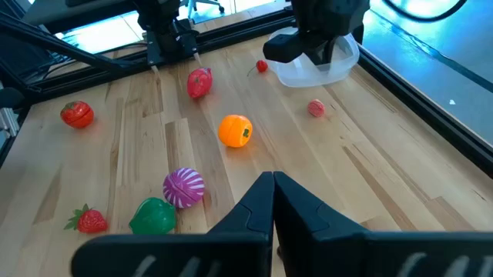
Input: On a slide of this picture viewed from its reverse side, which way from the strawberry near (88, 221) is the orange near (235, 127), left or right? Return JSON.
Output: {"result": "left"}
Input: In a left-right flipped copy of this picture, which side would the orange near (235, 127) be on relative to the strawberry near (88, 221), left or right? Return JSON.
Output: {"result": "left"}
